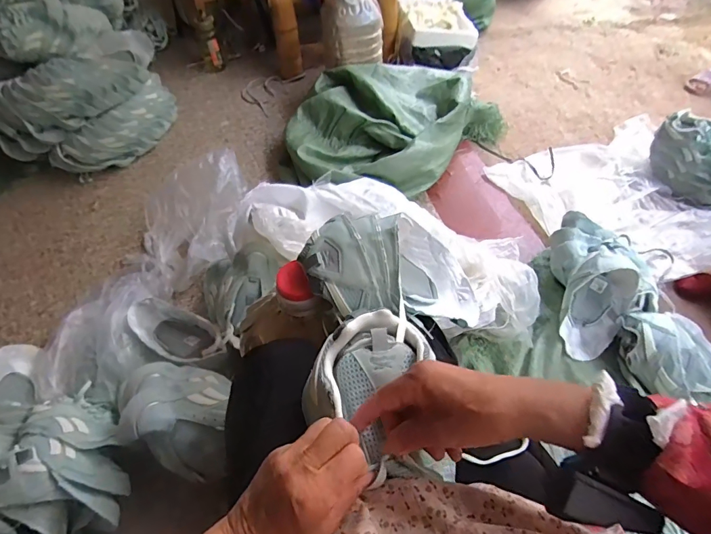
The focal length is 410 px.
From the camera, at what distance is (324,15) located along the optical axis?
4.439 ft

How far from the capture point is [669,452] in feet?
0.822

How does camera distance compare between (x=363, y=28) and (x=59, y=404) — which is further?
(x=363, y=28)

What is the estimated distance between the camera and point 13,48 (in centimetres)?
121.5

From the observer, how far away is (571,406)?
276 mm

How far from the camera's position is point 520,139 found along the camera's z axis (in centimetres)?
143.3

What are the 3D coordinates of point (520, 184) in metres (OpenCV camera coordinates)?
(0.486, -0.243, 1.212)

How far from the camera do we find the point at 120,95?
131.1 cm

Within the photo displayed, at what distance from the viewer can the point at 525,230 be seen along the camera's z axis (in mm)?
1127

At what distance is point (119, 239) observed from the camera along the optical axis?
3.775 ft

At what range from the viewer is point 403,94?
1.359 metres

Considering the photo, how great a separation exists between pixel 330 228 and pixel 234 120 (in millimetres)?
1176

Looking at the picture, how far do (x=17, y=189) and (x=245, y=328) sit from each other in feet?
3.878

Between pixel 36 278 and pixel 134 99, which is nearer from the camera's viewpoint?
pixel 36 278

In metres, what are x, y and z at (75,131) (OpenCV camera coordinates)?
(-0.877, -0.423, 1.287)

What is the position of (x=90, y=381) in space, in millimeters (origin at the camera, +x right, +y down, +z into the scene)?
(-528, 229, 819)

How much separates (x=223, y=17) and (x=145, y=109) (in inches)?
29.94

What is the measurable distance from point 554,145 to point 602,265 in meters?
0.791

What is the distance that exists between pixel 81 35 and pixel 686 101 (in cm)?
234.0

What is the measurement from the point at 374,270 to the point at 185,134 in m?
1.242

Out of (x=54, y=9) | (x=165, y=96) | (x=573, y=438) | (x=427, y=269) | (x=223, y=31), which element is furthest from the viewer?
(x=223, y=31)

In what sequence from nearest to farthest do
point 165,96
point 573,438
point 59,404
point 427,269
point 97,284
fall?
1. point 573,438
2. point 427,269
3. point 59,404
4. point 97,284
5. point 165,96

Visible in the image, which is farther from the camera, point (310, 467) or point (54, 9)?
point (54, 9)
